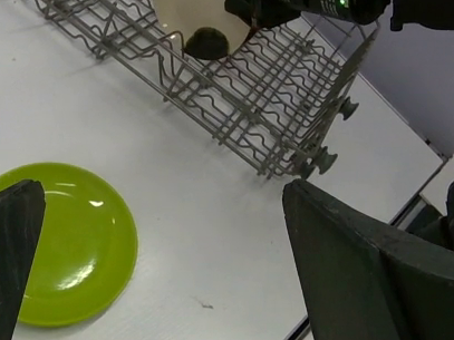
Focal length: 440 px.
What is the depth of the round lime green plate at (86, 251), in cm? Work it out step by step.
Real span ~ 14.8 cm
Edge pixels: (37, 164), (93, 316)
Apparent span = sqrt((93 - 37)**2 + (316 - 164)**2) = 162 px
Depth = focal length * real span / apparent span = 440 * 14.8 / 162 = 40.2 cm
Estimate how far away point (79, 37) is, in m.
0.553
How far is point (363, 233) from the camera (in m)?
0.093
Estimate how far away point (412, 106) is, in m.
0.794
